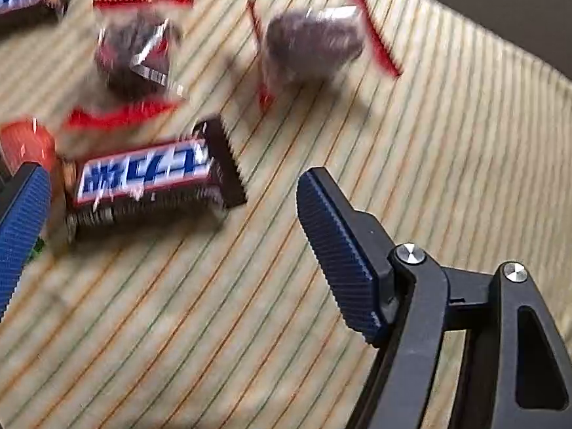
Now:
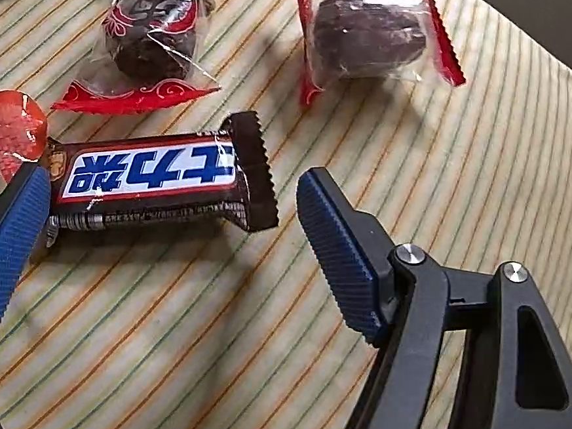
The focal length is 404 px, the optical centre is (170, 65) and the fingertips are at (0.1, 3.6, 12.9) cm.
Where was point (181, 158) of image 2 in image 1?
[166, 157]
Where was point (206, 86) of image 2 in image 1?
[181, 99]
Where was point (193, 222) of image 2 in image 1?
[181, 208]
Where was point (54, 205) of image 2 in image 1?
[71, 207]
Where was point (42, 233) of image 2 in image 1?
[60, 231]
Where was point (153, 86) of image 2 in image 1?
[138, 103]
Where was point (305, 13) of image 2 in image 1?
[258, 33]
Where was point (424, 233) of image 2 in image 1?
[375, 206]
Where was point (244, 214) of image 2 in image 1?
[220, 198]
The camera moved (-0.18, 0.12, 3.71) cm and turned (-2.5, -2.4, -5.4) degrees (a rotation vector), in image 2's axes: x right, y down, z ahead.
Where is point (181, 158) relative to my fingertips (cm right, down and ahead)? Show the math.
Same point in image 1: (166, 157)
Lens distortion: small
Corrected for the turn = (166, 157) rotated by (2.5, 2.4, 5.4) degrees = (175, 139)
Disparity in y = 139 - 158 = -19 px
Pixels from centre = 139 - 65 = 74 px
Depth = (focal length * move down - pixels from centre * move ahead) / disparity = (404 * 0.12 - 74 * 3.71) / (-19) = (48.48 - 274.54) / (-19) = -226.06 / (-19) = 11.9 cm
Right of the camera = (x - centre x) * depth / focal length = (181 - 170) * 11.9 / 404 = 0.3 cm
Down from the camera = (y - centre y) * depth / focal length = (158 - 65) * 11.9 / 404 = 2.7 cm
Offset = (right, down, depth) - fingertips = (0.3, 2.7, 11.9) - (0.1, 3.6, 12.9) = (0.2, -0.9, -1.0) cm
Is that point where the fingertips would close? maybe
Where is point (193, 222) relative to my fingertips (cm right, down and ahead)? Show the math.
Same point in image 1: (181, 208)
Lens distortion: small
Corrected for the turn = (181, 208) rotated by (2.5, 2.4, 5.4) degrees = (185, 190)
Disparity in y = 190 - 222 = -32 px
Pixels from centre = 190 - 65 = 125 px
Depth = (focal length * move down - pixels from centre * move ahead) / disparity = (404 * 0.12 - 125 * 3.71) / (-32) = (48.48 - 463.75) / (-32) = -415.27 / (-32) = 13.0 cm
Right of the camera: about 0.8 cm
Down from the camera: about 5.4 cm
Offset = (right, down, depth) - fingertips = (0.8, 5.4, 13.0) - (0.1, 3.6, 12.9) = (0.7, 1.8, 0.1) cm
Is that point where the fingertips would close? maybe
